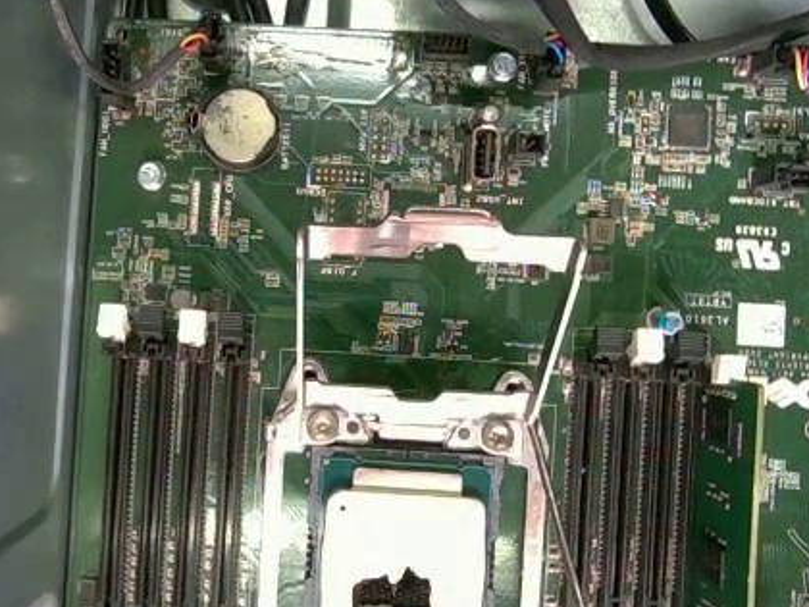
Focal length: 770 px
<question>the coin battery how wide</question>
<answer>21 millimeters.</answer>
